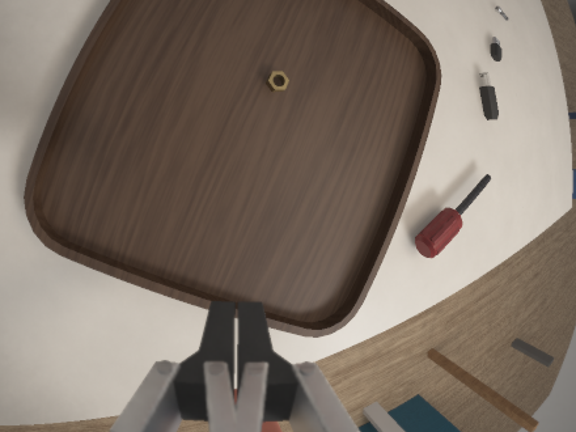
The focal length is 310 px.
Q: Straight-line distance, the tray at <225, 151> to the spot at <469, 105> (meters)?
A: 0.263 m
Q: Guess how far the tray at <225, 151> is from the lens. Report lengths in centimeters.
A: 19.2 cm
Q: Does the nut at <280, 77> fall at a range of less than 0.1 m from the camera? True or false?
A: false
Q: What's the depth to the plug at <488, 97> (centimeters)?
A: 27.5 cm
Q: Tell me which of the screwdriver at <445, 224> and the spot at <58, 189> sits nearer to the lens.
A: the spot at <58, 189>
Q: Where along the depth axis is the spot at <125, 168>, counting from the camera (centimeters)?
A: 17.0 cm
